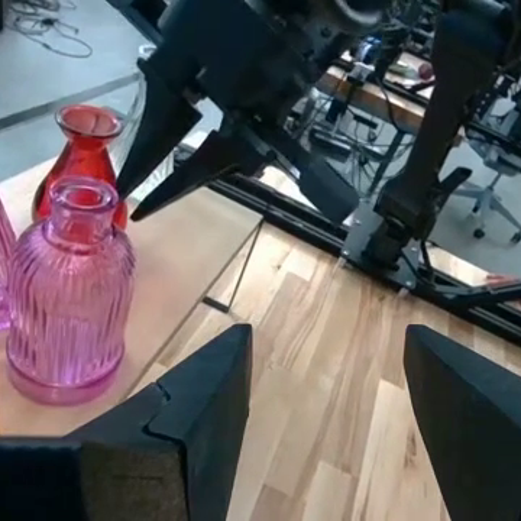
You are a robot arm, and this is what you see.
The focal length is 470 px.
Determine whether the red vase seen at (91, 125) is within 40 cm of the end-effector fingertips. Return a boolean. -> True
